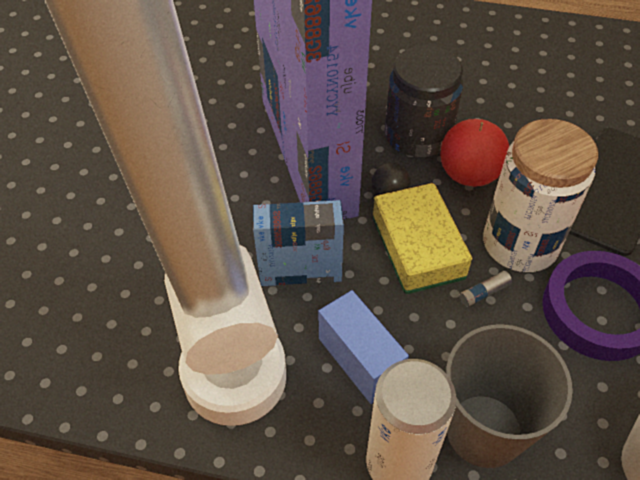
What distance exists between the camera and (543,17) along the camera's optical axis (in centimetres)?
92.1

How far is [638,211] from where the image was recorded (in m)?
0.721

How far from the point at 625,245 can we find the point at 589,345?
13.0 centimetres

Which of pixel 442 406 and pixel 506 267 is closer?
pixel 442 406

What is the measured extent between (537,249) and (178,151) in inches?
15.74

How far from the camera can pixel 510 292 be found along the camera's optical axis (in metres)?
0.675

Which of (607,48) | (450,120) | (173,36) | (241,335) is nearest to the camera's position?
(173,36)

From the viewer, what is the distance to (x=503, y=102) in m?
0.828

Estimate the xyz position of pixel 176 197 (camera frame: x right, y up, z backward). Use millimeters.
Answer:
(-77, 23, -384)

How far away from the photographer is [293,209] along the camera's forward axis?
0.620 meters

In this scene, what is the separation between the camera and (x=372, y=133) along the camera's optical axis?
0.799 m

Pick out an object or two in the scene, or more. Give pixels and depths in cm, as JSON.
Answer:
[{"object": "ball", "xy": [390, 179], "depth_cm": 71.1}]

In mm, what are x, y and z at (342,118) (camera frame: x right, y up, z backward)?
(19, 103, -612)

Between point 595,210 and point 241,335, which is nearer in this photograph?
point 241,335

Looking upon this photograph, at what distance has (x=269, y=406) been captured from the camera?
0.596 m

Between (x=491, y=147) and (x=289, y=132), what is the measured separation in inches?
7.81

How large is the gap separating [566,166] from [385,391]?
0.250 metres

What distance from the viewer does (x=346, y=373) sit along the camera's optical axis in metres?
0.627
